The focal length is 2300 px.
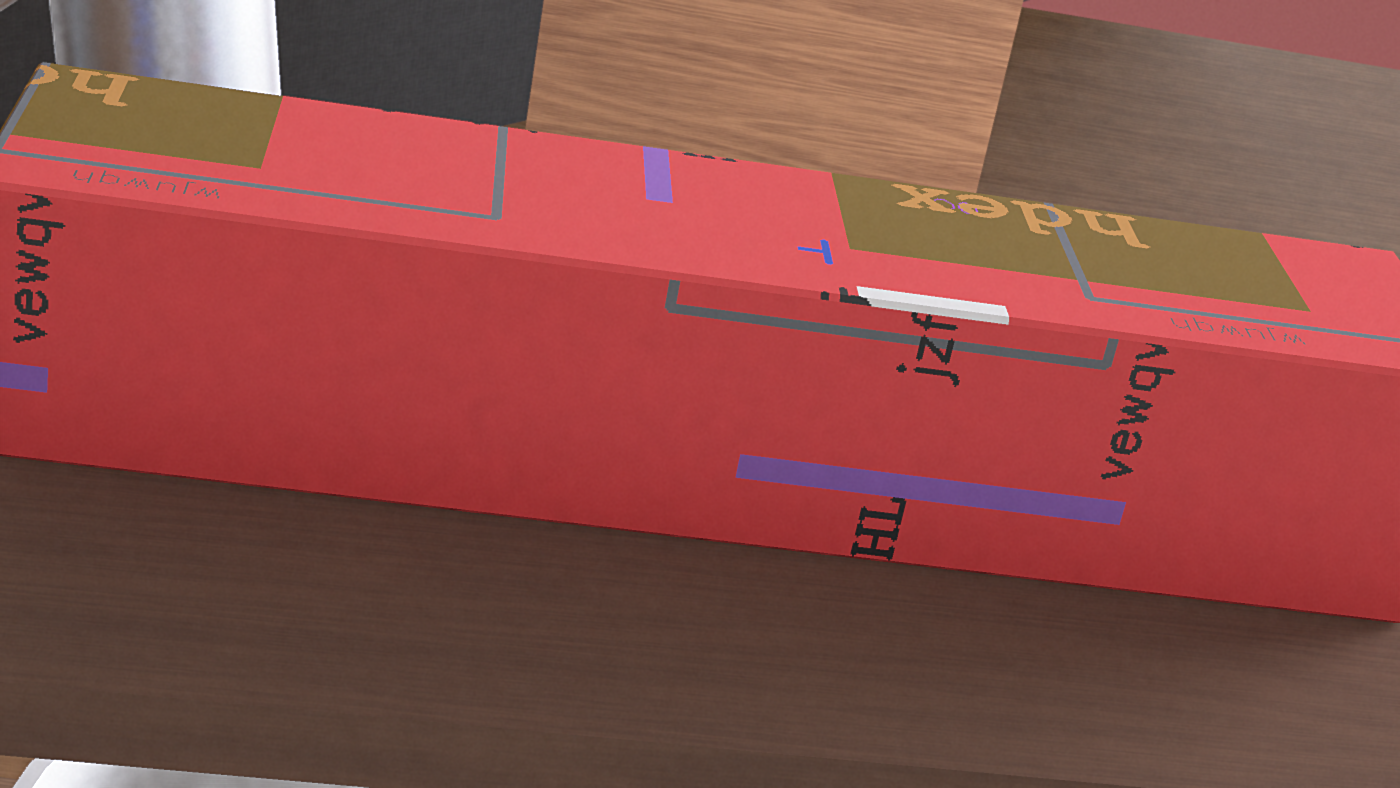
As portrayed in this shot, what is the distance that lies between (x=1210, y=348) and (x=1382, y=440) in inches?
1.18

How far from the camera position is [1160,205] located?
4.198 metres

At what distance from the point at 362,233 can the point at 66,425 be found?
0.050 m

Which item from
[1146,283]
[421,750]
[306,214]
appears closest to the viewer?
[421,750]

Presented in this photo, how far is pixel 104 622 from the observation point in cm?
28.5

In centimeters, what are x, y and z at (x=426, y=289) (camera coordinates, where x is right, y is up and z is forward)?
(-3.6, 1.4, 30.4)

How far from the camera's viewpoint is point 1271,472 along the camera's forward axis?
0.324 m

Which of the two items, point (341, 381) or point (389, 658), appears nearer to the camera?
point (389, 658)

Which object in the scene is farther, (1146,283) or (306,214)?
(1146,283)

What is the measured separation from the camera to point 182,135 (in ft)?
1.041

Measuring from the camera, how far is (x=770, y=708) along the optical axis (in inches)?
11.53

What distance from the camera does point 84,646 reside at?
0.919ft

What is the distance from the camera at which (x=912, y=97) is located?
191.6 cm

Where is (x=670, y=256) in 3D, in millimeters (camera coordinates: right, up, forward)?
(-4, 18, 310)

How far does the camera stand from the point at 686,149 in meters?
1.939

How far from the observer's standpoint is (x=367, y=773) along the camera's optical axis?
11.09 inches

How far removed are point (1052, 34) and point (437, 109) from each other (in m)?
1.674

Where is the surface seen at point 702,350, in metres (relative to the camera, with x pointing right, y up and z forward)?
(0.000, 0.006, 0.311)

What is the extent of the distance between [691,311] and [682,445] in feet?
0.068

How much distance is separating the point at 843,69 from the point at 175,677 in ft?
5.461

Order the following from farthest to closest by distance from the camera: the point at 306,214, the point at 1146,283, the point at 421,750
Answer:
the point at 1146,283, the point at 306,214, the point at 421,750

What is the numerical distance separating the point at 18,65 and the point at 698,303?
305.2cm

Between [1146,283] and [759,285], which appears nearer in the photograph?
[759,285]
